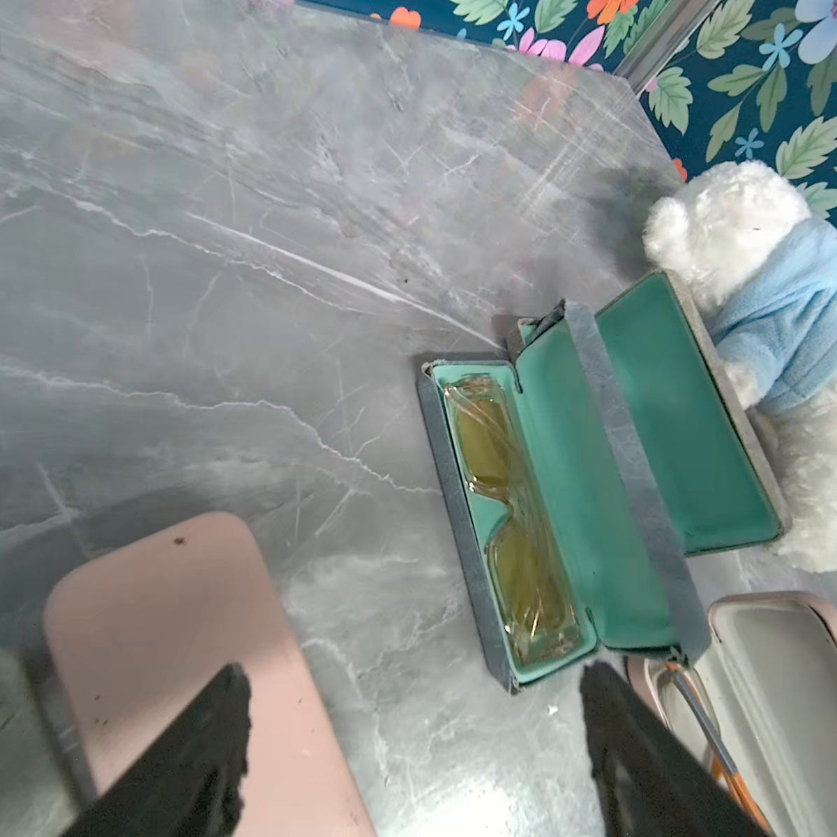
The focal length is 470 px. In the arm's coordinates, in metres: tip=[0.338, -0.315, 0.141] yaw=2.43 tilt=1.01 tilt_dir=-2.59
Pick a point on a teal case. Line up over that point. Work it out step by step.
Teal case: pixel (705, 457)
Going straight down, the gripper lands at: (318, 679)
Error right in the image ≈ 0.215 m
Error up in the image ≈ 0.109 m
Image right, in the arm's axes = (cos(yaw), sin(yaw)) = (cos(2.43), sin(2.43)) = (-0.757, 0.653)
Image up, in the arm's axes = (-sin(yaw), cos(yaw)) = (-0.653, -0.757)
Move = error right × image right + error up × image up = 0.215 × (-0.757, 0.653) + 0.109 × (-0.653, -0.757) = (-0.234, 0.058) m
Target = tip + move = (0.338, -0.315) + (-0.234, 0.058) = (0.104, -0.257) m
Distance to move = √((-0.234)² + 0.058²) = 0.241 m
Lined up to begin with (within 0.02 m)? 0.241 ≥ 0.02, so no
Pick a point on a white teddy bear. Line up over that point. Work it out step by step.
White teddy bear: pixel (719, 228)
Going straight down, the gripper lands at: (318, 679)
Error right in the image ≈ 0.261 m
Error up in the image ≈ 0.282 m
Image right, in the arm's axes = (cos(yaw), sin(yaw)) = (cos(2.43), sin(2.43)) = (-0.757, 0.653)
Image up, in the arm's axes = (-sin(yaw), cos(yaw)) = (-0.653, -0.757)
Move = error right × image right + error up × image up = 0.261 × (-0.757, 0.653) + 0.282 × (-0.653, -0.757) = (-0.382, -0.043) m
Target = tip + move = (0.338, -0.315) + (-0.382, -0.043) = (-0.044, -0.358) m
Distance to move = √((-0.382)² + (-0.043)²) = 0.384 m
Lined up to begin with (within 0.02 m)? 0.384 ≥ 0.02, so no
